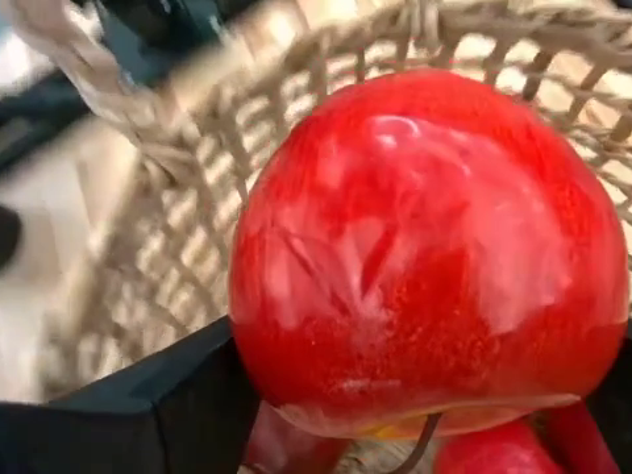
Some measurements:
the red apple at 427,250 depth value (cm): 6.6
